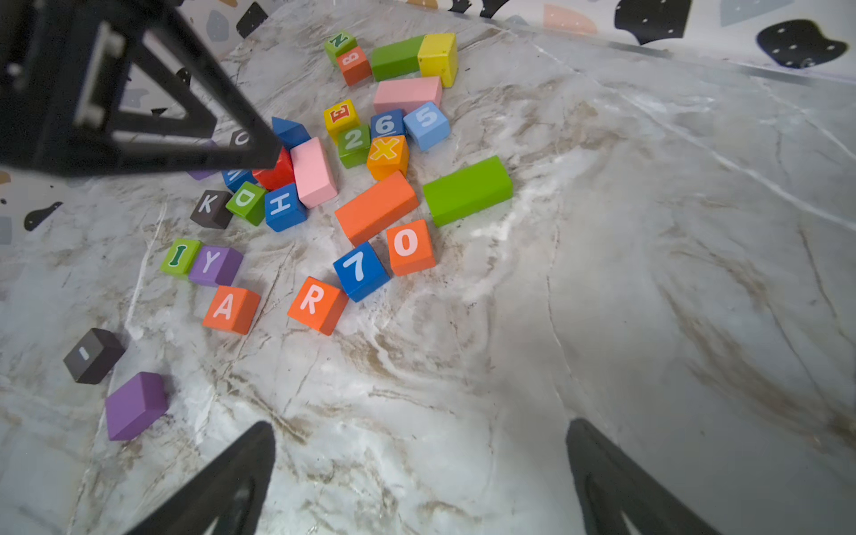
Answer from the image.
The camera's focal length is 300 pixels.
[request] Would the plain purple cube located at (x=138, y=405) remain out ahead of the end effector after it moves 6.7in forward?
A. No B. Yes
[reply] A
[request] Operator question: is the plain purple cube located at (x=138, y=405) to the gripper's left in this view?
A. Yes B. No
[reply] A
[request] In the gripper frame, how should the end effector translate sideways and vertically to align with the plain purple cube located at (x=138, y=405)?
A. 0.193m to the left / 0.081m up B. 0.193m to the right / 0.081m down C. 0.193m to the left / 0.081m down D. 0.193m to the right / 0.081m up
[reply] C
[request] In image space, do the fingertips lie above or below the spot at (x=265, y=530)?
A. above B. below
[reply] A
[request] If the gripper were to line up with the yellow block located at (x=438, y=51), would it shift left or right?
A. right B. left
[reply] A
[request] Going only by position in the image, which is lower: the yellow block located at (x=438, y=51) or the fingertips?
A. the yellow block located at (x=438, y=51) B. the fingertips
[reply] B
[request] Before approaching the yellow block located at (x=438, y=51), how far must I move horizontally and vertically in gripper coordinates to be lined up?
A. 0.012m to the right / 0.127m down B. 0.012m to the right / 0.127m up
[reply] B
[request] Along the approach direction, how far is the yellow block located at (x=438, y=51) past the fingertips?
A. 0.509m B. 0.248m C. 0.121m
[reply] B
